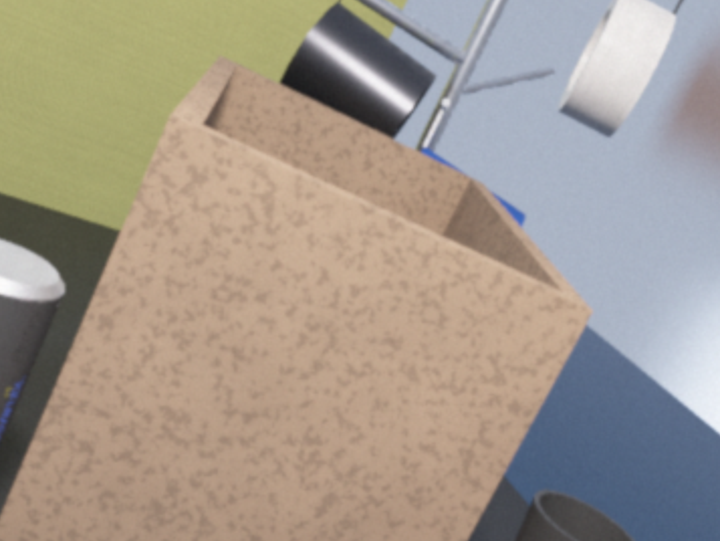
Need depth of point column 418, row 31 from the camera. I need it in mm. Roughly is fine. Format: JSON
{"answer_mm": 892}
Need depth of the mug at column 357, row 73 from the camera. I need it in mm. Roughly is fine. Format: JSON
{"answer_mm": 846}
Need depth of point column 170, row 360 from the camera. I need it in mm. Roughly is fine. Format: JSON
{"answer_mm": 462}
Need depth of point column 188, row 392 from the camera. I need it in mm. Roughly is fine. Format: JSON
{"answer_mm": 466}
Need depth of point column 402, row 435 from the camera. I need it in mm. Roughly is fine. Format: JSON
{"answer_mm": 478}
Need depth of point column 9, row 443 from the camera. I need it in mm. Roughly is fine. Format: JSON
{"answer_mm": 588}
Estimate how far from the lens point column 553, row 499 is. I need it in mm. Roughly is fine. Format: JSON
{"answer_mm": 585}
What's the camera depth reading for point column 392, row 285? I need it in mm. Roughly is fine. Format: JSON
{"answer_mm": 458}
